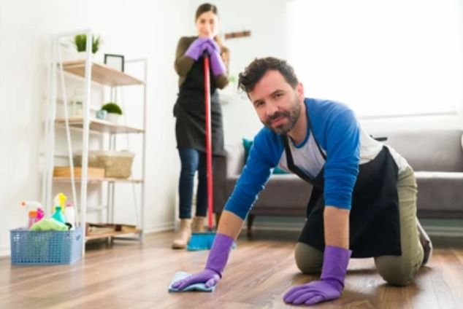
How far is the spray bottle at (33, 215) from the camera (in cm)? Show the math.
Endpoints: (22, 201), (30, 227)
Actual size ≈ 11.5 cm
Apparent size = √((30 - 22)² + (227 - 201)²) = 27 px
Focal length ≈ 450 px
Distance = focal length · actual size / apparent size = 450 · 11.5 / 27 = 191.7 cm
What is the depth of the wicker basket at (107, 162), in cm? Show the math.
Endpoints: (73, 163), (132, 165)
Actual size ≈ 30.4 cm
Apparent size = √((132 - 73)² + (165 - 163)²) = 59 px
Distance = focal length · actual size / apparent size = 450 · 30.4 / 59 = 231.9 cm
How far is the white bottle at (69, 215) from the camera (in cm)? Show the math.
Endpoints: (68, 203), (71, 228)
Actual size ≈ 11.8 cm
Apparent size = √((71 - 68)² + (228 - 203)²) = 25 px
Distance = focal length · actual size / apparent size = 450 · 11.8 / 25 = 212.4 cm
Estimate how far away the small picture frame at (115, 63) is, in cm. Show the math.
Endpoints: (103, 62), (124, 62)
Actual size ≈ 11.4 cm
Apparent size = 124 - 103 = 21 px
Distance = focal length · actual size / apparent size = 450 · 11.4 / 21 = 244.3 cm
